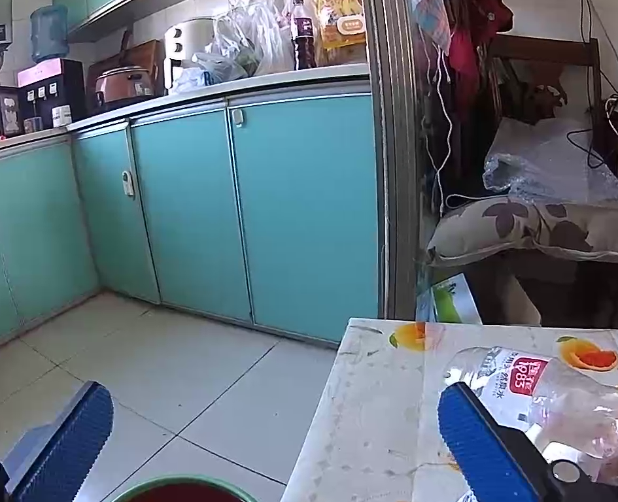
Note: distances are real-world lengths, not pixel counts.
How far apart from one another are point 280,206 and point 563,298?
39.66 inches

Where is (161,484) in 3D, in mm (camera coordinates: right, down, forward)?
(-191, 307, 439)

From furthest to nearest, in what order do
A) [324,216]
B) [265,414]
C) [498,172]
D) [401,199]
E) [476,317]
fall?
[324,216], [265,414], [498,172], [476,317], [401,199]

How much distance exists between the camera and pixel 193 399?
970 millimetres

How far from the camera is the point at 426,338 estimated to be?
386 mm

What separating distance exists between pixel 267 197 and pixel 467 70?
624mm

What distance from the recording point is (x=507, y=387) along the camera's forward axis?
0.714 ft

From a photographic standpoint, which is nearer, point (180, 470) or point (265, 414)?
point (180, 470)

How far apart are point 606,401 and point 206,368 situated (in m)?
1.075

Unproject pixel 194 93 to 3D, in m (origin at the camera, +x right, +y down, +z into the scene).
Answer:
(-0.310, -0.444, 1.029)

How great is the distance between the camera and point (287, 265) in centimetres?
110.9

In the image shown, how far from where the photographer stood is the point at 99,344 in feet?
4.043

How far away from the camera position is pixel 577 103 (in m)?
0.998

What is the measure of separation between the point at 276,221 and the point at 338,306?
0.281 metres

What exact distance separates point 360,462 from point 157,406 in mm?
855

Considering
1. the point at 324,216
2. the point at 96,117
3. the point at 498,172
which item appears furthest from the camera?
the point at 96,117

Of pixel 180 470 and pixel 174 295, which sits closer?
pixel 180 470

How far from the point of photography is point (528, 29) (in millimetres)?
1014

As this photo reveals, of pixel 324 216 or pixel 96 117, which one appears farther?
pixel 96 117

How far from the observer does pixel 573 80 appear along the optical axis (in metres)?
0.984

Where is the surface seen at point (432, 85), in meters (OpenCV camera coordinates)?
(0.281, -0.371, 0.821)

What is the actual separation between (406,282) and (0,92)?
1842 mm

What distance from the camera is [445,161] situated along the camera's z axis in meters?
0.891
